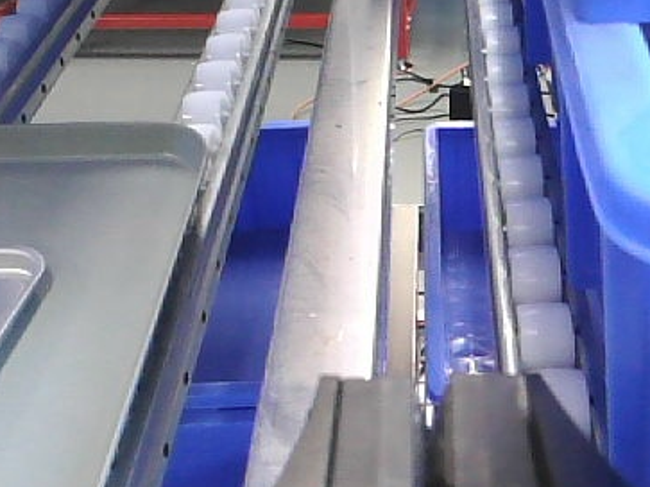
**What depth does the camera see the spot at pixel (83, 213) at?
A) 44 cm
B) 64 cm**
A

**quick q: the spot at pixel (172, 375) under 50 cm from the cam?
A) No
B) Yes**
B

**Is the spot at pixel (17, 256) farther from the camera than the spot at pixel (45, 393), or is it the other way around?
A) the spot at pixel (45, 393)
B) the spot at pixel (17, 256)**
B

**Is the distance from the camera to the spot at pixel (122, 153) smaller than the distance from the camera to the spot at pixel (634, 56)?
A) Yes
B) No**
B

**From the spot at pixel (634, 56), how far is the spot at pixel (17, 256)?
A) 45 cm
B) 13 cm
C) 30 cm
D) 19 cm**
C

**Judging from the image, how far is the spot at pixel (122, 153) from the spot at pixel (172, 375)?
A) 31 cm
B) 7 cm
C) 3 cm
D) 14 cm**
D

